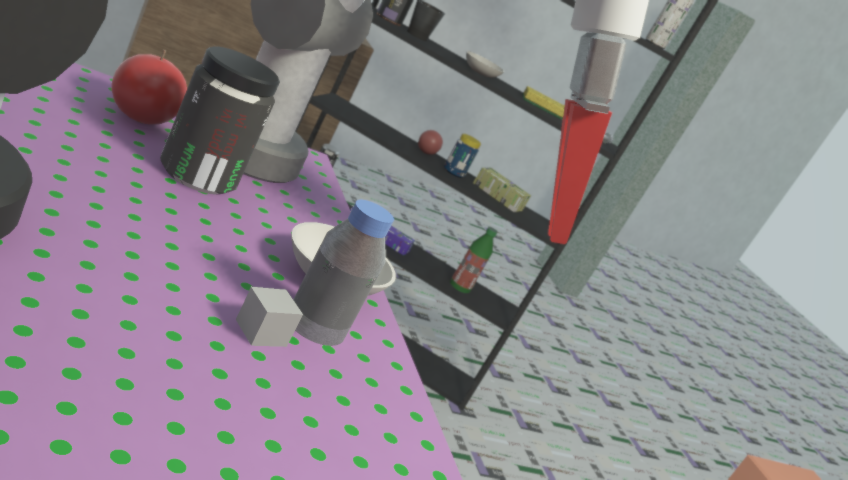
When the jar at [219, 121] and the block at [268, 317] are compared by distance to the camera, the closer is the block.
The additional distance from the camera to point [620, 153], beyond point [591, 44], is 130.5 cm.
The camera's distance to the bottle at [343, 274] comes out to 57.1 cm.
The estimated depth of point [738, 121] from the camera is 455.4 cm.
